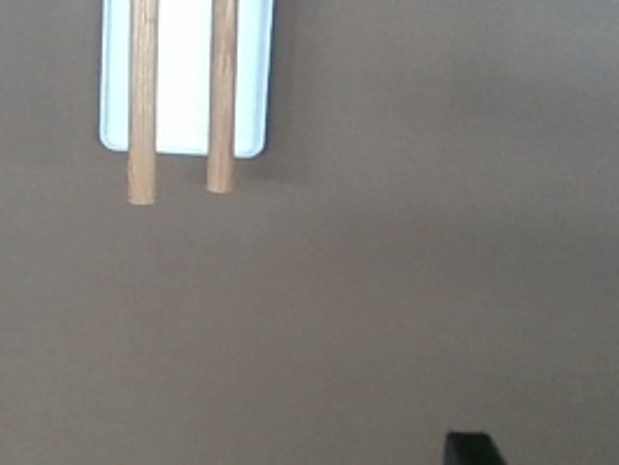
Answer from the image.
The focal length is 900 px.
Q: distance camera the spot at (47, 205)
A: around 23.3 inches
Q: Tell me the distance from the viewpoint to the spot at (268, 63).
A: around 22.6 inches
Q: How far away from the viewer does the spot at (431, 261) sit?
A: around 24.5 inches
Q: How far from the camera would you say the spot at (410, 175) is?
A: around 23.8 inches
